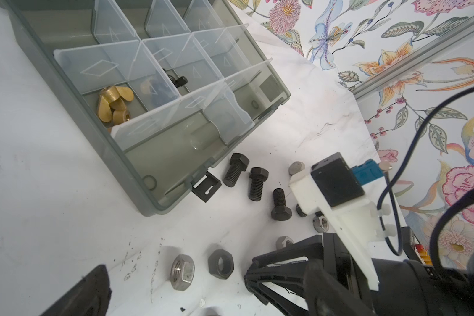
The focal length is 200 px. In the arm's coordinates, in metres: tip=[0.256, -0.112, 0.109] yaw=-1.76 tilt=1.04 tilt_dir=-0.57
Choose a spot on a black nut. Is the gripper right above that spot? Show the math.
Black nut: pixel (221, 262)
Spot straight below the gripper: (143, 274)
Gap right in the image ≈ 0.076 m
Gap up in the image ≈ 0.009 m
Image right, in the arm's axes = (cos(yaw), sin(yaw)) = (cos(-1.76), sin(-1.76)) = (-0.188, -0.982)
Image up, in the arm's axes = (-sin(yaw), cos(yaw)) = (0.982, -0.188)
Move = gap right * image right + gap up * image up = 0.076 * (-0.188, -0.982) + 0.009 * (0.982, -0.188) = (-0.005, -0.076) m
New position = tip + move = (0.256, -0.112) + (-0.005, -0.076) = (0.251, -0.188) m
Distance to move = sqrt((-0.005)^2 + (-0.076)^2) = 0.076 m
Lined up (within 0.02 m)? 0.076 >= 0.02, so no
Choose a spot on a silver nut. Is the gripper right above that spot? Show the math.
Silver nut: pixel (182, 275)
Spot straight below the gripper: (143, 274)
Gap right in the image ≈ 0.026 m
Gap up in the image ≈ -0.001 m
Image right, in the arm's axes = (cos(yaw), sin(yaw)) = (cos(-1.76), sin(-1.76)) = (-0.188, -0.982)
Image up, in the arm's axes = (-sin(yaw), cos(yaw)) = (0.982, -0.188)
Move = gap right * image right + gap up * image up = 0.026 * (-0.188, -0.982) + (-0.001) * (0.982, -0.188) = (-0.006, -0.025) m
New position = tip + move = (0.256, -0.112) + (-0.006, -0.025) = (0.250, -0.137) m
Distance to move = sqrt((-0.006)^2 + (-0.025)^2) = 0.026 m
Lined up (within 0.02 m)? 0.026 >= 0.02, so no
